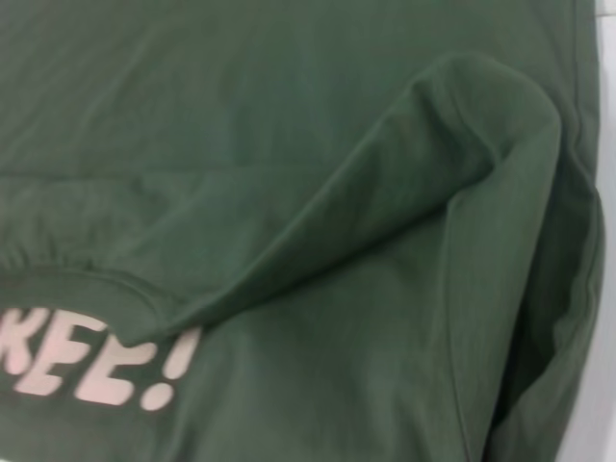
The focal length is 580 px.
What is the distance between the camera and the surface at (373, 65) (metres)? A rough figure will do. The surface at (373, 65) sits about 0.32 m away.
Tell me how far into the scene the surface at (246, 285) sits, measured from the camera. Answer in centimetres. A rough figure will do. 25 cm or so.
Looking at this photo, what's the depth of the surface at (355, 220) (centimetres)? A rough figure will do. It's 24 cm away.
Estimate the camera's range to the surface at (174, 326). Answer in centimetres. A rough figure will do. The camera is 27 cm from the surface at (174, 326).
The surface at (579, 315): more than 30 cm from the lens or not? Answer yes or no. No.
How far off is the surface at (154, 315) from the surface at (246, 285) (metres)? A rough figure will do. That's roughly 0.07 m.
